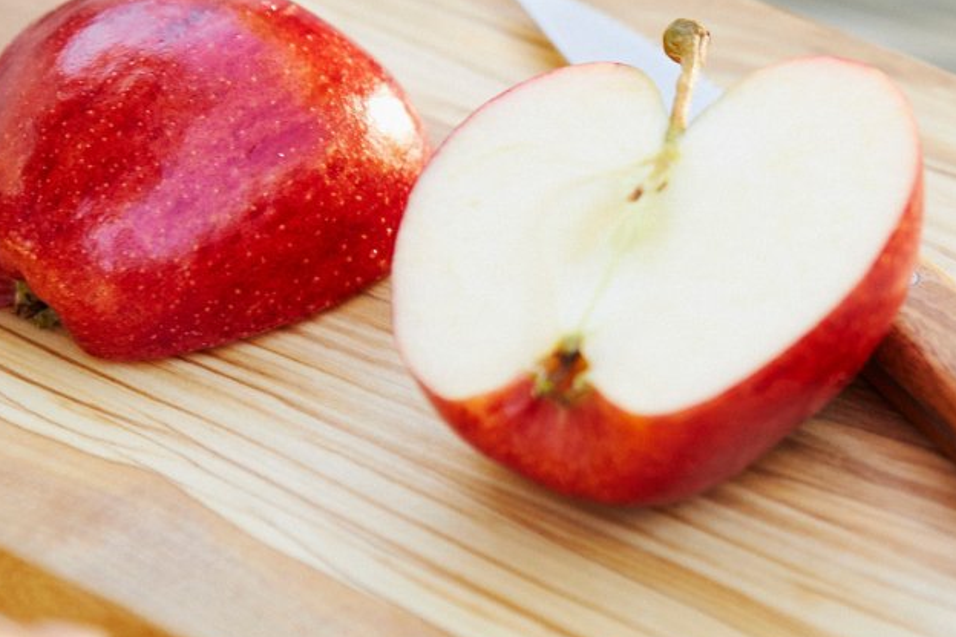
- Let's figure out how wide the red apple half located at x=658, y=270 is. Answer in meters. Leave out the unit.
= 0.068
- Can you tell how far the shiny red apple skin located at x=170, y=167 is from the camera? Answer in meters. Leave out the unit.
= 0.384
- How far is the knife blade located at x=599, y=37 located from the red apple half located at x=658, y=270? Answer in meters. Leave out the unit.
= 0.078
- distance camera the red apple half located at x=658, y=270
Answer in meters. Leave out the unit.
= 0.354
